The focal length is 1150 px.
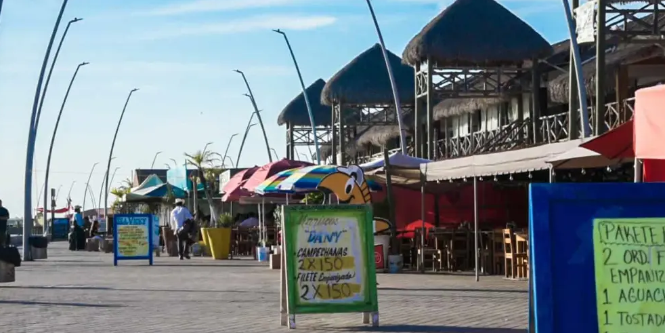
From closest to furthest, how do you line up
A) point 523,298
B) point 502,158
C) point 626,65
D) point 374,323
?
point 374,323 → point 523,298 → point 502,158 → point 626,65

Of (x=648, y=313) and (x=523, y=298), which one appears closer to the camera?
(x=648, y=313)

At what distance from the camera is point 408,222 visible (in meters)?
28.9

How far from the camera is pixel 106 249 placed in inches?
1594

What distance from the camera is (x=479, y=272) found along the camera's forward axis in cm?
2119

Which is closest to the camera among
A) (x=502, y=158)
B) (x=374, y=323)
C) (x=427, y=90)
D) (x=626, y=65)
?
(x=374, y=323)

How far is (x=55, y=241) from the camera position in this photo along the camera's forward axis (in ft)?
214

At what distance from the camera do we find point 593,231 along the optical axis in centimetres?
621

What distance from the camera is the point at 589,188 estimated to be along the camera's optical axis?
20.4ft

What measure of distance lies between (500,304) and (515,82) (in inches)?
996

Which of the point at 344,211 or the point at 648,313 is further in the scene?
the point at 344,211

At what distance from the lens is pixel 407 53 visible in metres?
38.1

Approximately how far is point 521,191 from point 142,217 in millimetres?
9201

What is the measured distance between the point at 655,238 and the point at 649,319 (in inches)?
17.3

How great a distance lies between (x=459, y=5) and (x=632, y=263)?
32.3m

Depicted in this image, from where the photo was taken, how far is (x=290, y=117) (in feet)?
204

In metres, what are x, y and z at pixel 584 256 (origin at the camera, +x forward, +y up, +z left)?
(6.17, -0.48, -1.35)

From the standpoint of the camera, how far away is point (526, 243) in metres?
18.8

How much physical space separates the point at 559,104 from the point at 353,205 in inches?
1070

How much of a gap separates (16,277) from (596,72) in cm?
1356

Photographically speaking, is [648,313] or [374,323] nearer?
[648,313]

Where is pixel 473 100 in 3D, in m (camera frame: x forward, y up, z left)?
(41.69, 2.39, -5.09)

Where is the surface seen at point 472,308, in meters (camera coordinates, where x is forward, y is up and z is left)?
(13.80, -1.70, -1.67)
